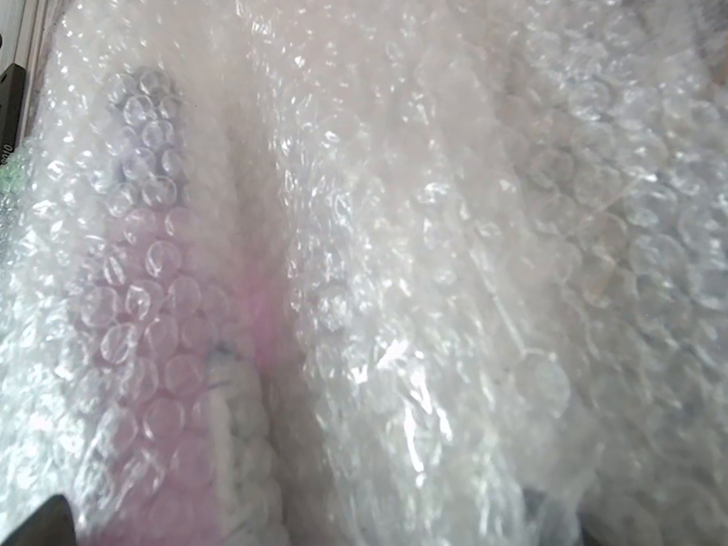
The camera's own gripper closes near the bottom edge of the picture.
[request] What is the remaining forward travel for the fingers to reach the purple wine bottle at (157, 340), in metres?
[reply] 0.032 m
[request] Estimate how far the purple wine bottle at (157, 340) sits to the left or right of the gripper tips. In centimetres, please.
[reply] 3.5 cm left
